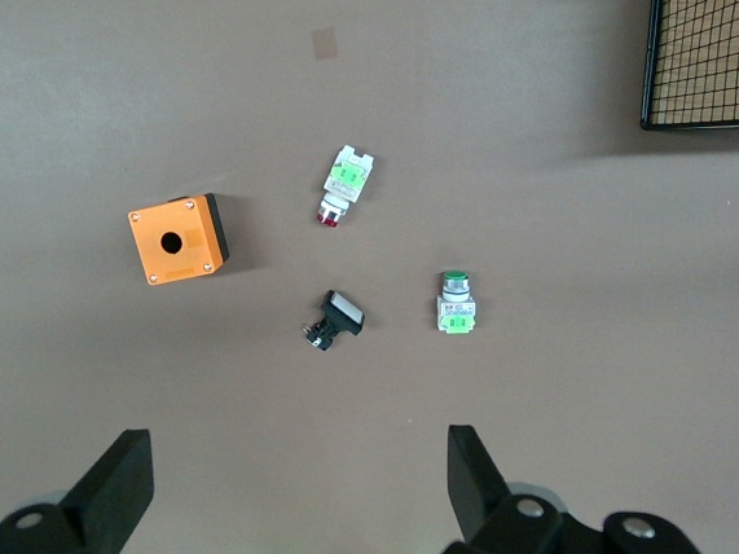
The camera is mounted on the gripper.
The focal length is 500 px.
<question>How far sideways must you move the gripper to be aligned with the orange box at pixel (177, 233) (centimeters)? Return JSON. Use signs: + is right.</question>
<answer>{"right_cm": -14}</answer>
<question>how far forward must the claw go to be level with the orange box at pixel (177, 233)
(Unit: centimeters) Return JSON.</question>
<answer>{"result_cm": 33}</answer>
